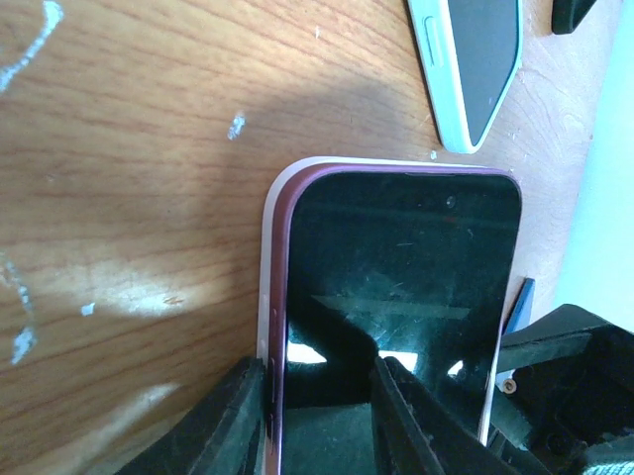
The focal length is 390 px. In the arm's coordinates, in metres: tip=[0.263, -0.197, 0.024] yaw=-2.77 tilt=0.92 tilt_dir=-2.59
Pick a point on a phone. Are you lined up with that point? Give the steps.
Phone: at (396, 277)
Going straight down, the gripper lands at: (319, 380)
Gap right in the image ≈ 0.014 m
Gap up in the image ≈ 0.026 m
Image right, in the arm's axes = (cos(yaw), sin(yaw)) = (cos(-2.77), sin(-2.77)) = (-0.932, -0.363)
Image up, in the arm's axes = (-sin(yaw), cos(yaw)) = (0.363, -0.932)
Move = gap right * image right + gap up * image up = 0.014 * (-0.932, -0.363) + 0.026 * (0.363, -0.932) = (-0.004, -0.029) m
New position = tip + move = (0.263, -0.197) + (-0.004, -0.029) = (0.259, -0.226) m
Distance to move = sqrt((-0.004)^2 + (-0.029)^2) = 0.029 m
Lined up (within 0.02 m)? 0.029 >= 0.02, so no
